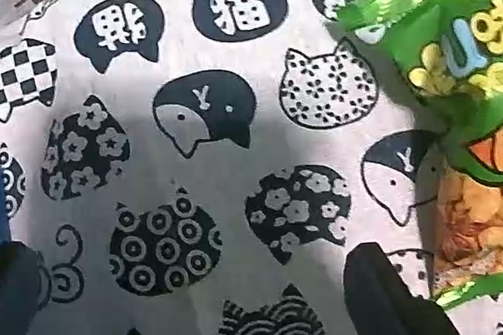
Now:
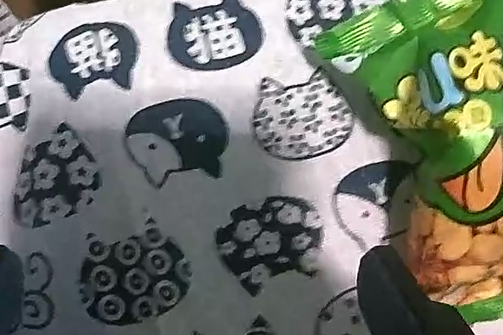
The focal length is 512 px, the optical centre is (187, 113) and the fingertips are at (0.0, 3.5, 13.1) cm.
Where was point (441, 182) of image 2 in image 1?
[468, 146]
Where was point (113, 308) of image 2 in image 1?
[144, 279]
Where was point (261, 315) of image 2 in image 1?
[293, 283]
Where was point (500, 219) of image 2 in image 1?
out of view
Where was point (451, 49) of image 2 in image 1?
[472, 14]
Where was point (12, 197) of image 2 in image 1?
[40, 171]
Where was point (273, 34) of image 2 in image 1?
[297, 6]
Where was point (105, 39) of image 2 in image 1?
[130, 13]
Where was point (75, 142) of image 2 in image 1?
[103, 114]
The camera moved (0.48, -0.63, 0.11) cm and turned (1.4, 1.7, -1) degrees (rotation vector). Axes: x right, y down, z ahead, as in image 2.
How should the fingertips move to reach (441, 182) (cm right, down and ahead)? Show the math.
Match in image 1: (468, 146)
Lens distortion: too large to triangulate
Depth ≈ 14.8 cm
Right of the camera ≈ 8.1 cm
Down from the camera ≈ 2.2 cm
From the fingertips = (right, down, depth) − fingertips = (8.1, 2.2, 14.8) − (0.0, 3.5, 13.1) = (8.1, -1.3, 1.7) cm
Is that point where the fingertips would close? no
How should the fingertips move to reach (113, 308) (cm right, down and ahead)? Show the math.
Match in image 1: (144, 279)
Lens distortion: too large to triangulate
Depth ≈ 16.5 cm
Right of the camera ≈ -2.5 cm
Down from the camera ≈ 6.7 cm
From the fingertips = (right, down, depth) − fingertips = (-2.5, 6.7, 16.5) − (0.0, 3.5, 13.1) = (-2.5, 3.2, 3.4) cm
Is that point where the fingertips would close? no
